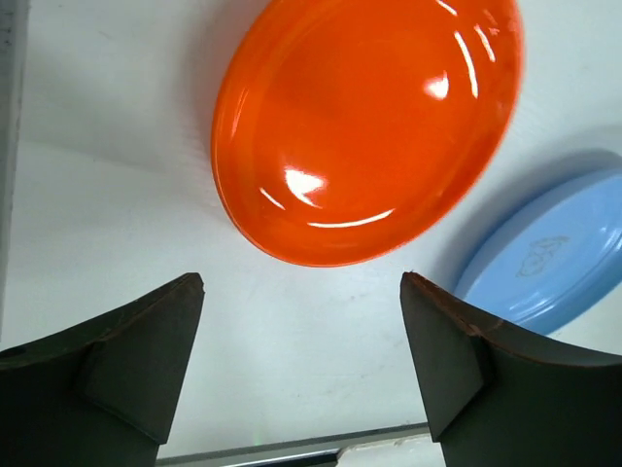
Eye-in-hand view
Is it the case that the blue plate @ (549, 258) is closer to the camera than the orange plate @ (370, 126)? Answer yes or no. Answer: no
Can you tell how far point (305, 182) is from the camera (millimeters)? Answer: 186 millimeters
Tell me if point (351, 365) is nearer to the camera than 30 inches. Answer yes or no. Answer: yes
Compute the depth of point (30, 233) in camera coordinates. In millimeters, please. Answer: 164 millimeters
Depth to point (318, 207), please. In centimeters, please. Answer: 19.7 centimeters
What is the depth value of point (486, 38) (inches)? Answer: 6.6 inches
